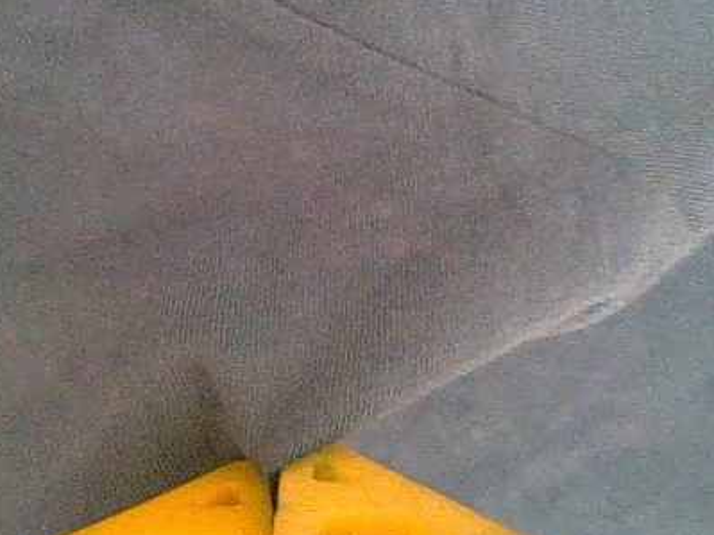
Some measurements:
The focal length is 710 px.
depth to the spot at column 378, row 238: 127 mm
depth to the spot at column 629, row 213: 147 mm
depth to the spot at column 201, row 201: 123 mm
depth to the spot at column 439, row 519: 74 mm
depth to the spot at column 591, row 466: 179 mm
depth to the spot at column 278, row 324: 119 mm
